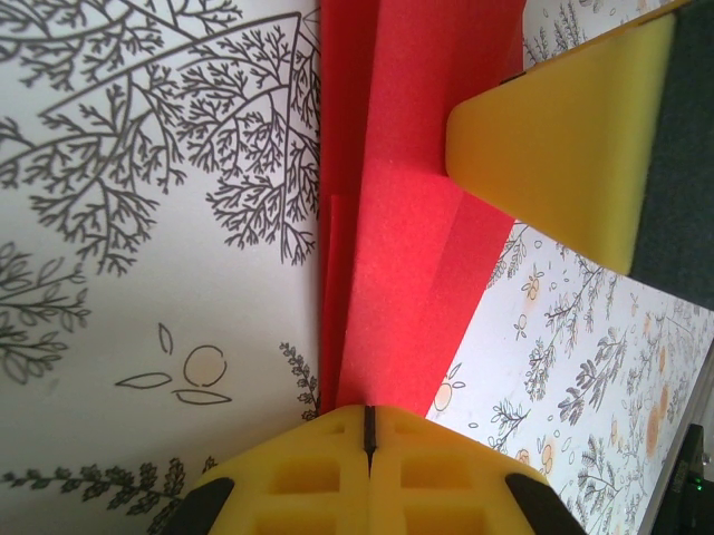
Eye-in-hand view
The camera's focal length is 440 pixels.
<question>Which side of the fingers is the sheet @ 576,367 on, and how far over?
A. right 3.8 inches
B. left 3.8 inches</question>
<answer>A</answer>
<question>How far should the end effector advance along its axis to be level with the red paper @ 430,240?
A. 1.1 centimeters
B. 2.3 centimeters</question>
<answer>B</answer>
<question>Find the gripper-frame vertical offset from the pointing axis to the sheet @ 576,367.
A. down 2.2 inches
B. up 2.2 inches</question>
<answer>A</answer>
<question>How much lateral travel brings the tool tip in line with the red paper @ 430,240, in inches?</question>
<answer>Right 0.5 inches</answer>
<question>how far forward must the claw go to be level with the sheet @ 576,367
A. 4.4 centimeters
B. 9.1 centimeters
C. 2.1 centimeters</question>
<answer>B</answer>
